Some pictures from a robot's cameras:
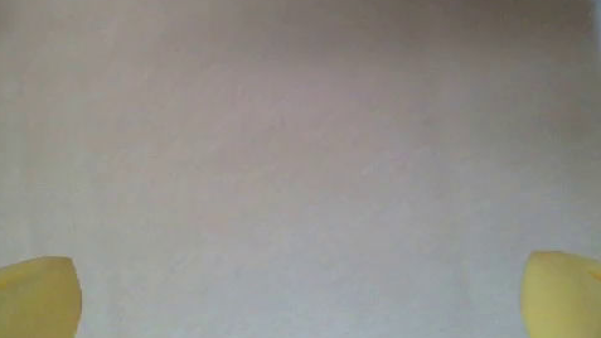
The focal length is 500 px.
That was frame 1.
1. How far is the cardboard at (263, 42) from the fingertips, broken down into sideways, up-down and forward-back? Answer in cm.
left: 1.1, up: 0.8, forward: 10.8
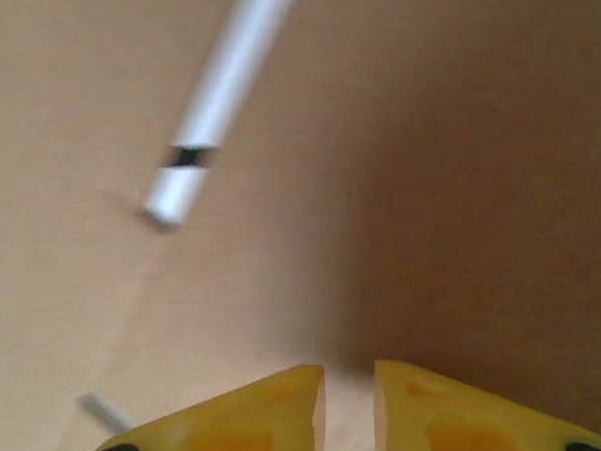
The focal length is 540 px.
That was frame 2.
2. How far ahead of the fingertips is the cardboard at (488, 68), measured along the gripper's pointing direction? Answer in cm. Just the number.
1.4
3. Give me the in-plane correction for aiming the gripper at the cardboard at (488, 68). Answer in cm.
right: 2.1, up: 5.3
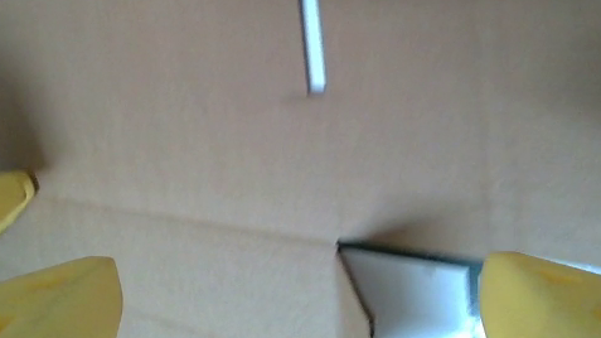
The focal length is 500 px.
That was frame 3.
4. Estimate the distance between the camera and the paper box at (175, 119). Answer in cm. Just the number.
21.1
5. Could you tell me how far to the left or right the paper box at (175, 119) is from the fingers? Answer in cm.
left: 5.0
